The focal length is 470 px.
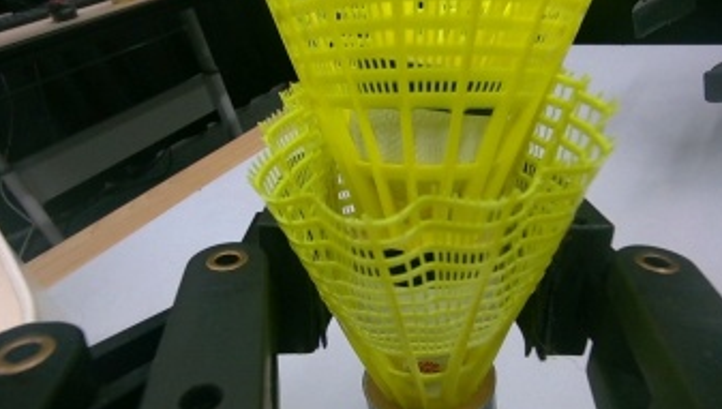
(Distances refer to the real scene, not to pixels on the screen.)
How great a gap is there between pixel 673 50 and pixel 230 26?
1954 millimetres

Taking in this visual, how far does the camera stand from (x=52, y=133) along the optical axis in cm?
148.8

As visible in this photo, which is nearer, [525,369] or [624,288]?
[624,288]

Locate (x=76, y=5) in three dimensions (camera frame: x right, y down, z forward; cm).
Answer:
(-76.4, -53.6, 127.7)

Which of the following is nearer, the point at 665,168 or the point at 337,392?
the point at 337,392

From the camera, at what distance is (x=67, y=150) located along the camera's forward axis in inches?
60.04

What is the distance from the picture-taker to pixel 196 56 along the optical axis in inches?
69.19

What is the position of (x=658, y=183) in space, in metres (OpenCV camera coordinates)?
(0.202, -0.015, 0.304)

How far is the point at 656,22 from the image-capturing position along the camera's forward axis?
309mm

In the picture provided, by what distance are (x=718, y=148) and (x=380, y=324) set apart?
1.178 feet

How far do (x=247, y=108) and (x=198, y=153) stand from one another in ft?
1.47

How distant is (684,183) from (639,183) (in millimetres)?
27

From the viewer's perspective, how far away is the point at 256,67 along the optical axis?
230.2 centimetres

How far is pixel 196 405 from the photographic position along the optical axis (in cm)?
5.4

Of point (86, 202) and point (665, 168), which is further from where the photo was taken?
point (86, 202)

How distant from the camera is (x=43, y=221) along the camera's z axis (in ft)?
4.80

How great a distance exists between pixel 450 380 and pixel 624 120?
14.83 inches

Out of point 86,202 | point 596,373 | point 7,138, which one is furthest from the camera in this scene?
point 86,202

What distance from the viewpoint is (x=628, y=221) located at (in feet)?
0.92

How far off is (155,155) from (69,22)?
1.08 metres

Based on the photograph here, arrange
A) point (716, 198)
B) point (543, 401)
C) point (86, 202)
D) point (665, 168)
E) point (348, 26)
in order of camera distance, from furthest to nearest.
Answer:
point (86, 202) → point (665, 168) → point (716, 198) → point (543, 401) → point (348, 26)

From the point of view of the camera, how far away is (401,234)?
0.06 meters

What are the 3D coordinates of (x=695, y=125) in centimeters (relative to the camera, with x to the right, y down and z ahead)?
(26.4, -6.3, 35.4)
